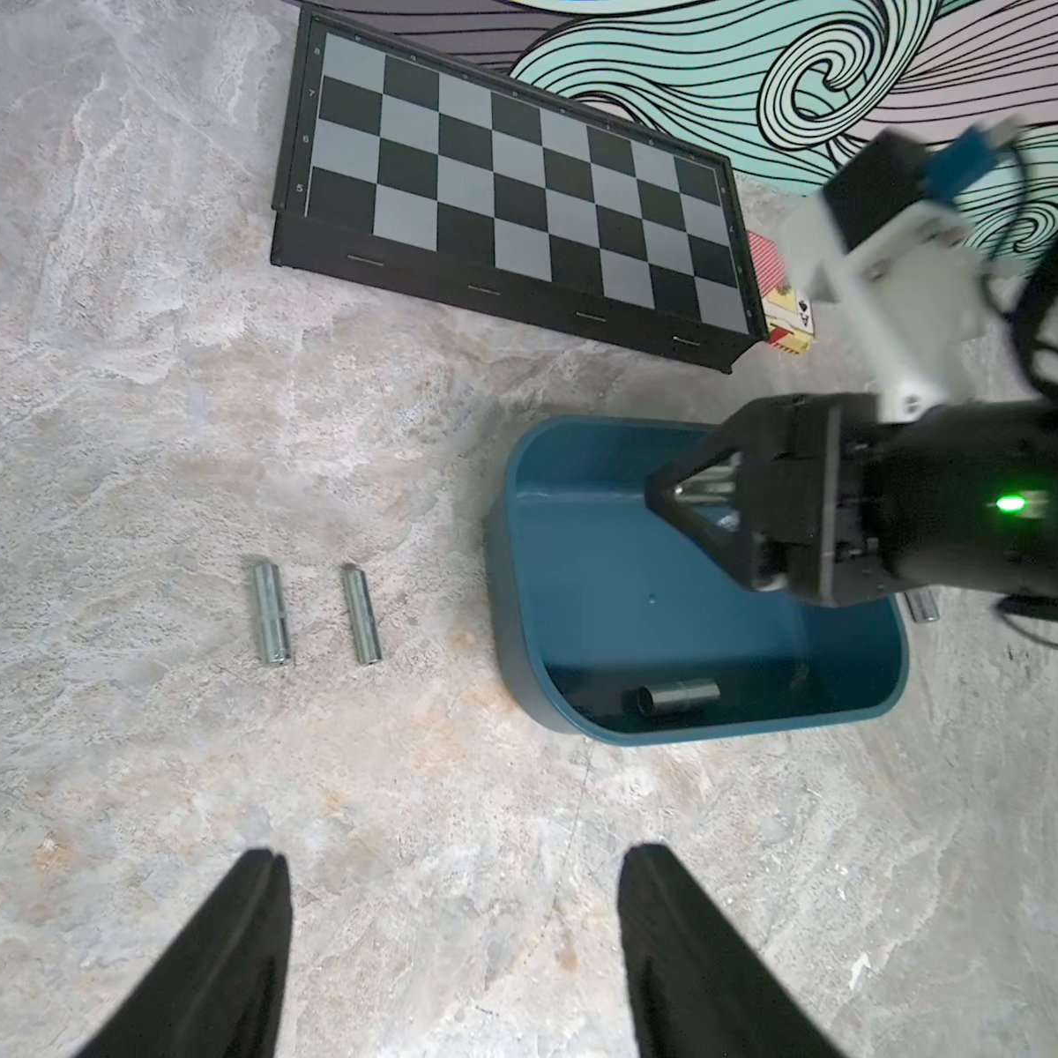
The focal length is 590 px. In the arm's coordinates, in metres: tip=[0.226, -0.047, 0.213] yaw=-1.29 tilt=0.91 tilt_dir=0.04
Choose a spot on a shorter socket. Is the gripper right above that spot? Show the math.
Shorter socket: pixel (264, 578)
Spot straight below the gripper: (330, 829)
Offset right in the picture ≈ -0.042 m
Offset up in the picture ≈ 0.108 m
Picture right, in the arm's axes = (cos(yaw), sin(yaw)) = (cos(-1.29), sin(-1.29)) = (0.277, -0.961)
Picture up, in the arm's axes = (-sin(yaw), cos(yaw)) = (0.961, 0.277)
Move = offset right · picture right + offset up · picture up = -0.042 · (0.277, -0.961) + 0.108 · (0.961, 0.277) = (0.092, 0.070) m
Target = tip + move = (0.226, -0.047) + (0.092, 0.070) = (0.318, 0.023) m
Distance to move = √(0.092² + 0.070²) = 0.116 m
Lined up (within 0.02 m)? 0.116 ≥ 0.02, so no
